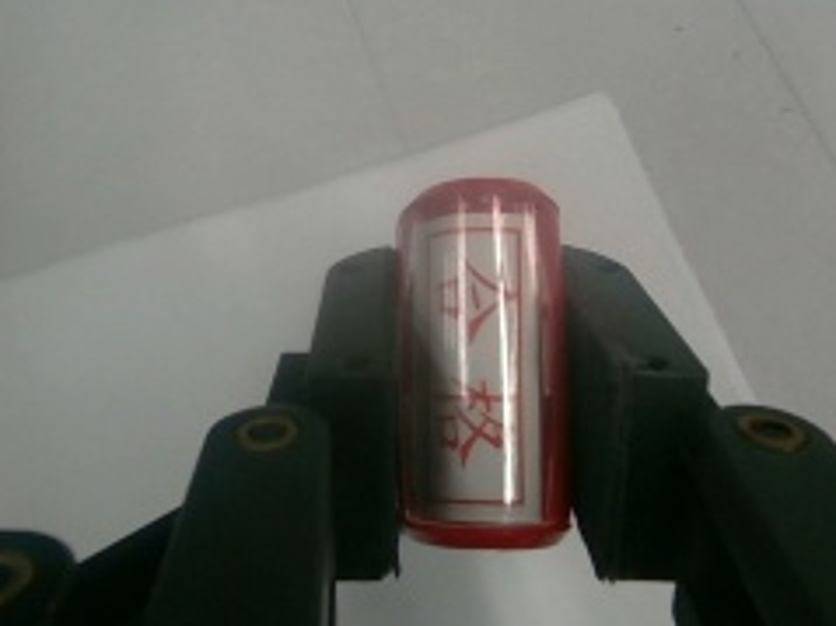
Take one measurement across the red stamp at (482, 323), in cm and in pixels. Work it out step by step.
Actual span ≈ 4.3 cm
Edges: (480, 179), (487, 546)
Span in the image = √((487 - 480)² + (546 - 179)²) = 367 px
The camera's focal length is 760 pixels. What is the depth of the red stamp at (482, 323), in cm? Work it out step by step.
Depth = focal length × actual span / span in the image = 760 × 4.3 / 367 = 8.9 cm
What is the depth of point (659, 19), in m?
0.18
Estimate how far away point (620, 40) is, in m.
0.18
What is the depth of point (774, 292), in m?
0.16
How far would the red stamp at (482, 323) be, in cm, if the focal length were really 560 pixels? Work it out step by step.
Depth = focal length × actual span / span in the image = 560 × 4.3 / 367 = 6.6 cm
